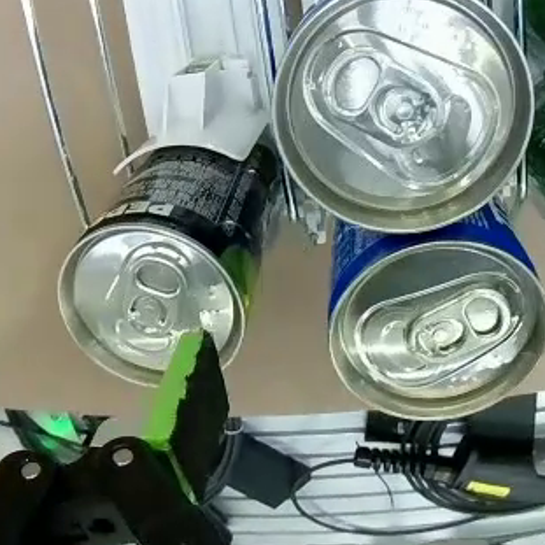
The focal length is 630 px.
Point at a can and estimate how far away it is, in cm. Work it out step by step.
Position in the image: (402, 111)
Endpoints: (289, 44), (521, 156)
Apparent size = √((521 - 289)² + (156 - 44)²) = 258 px
Actual size ≈ 5.2 cm
Distance = focal length × actual size / apparent size = 630 × 5.2 / 258 = 12.7 cm
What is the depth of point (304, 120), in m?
0.125
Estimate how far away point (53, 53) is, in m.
0.259
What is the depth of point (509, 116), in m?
0.124
